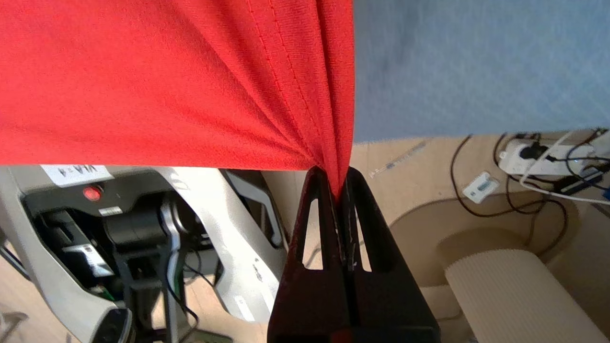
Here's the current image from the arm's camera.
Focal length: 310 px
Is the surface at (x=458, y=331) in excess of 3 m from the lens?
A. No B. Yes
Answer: A
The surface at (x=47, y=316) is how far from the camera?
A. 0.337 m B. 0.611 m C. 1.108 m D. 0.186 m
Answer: C
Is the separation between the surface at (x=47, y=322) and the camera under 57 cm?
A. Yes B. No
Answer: B
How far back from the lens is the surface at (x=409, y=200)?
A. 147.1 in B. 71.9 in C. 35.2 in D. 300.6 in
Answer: C
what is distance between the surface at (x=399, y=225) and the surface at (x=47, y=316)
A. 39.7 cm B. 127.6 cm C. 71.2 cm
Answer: B
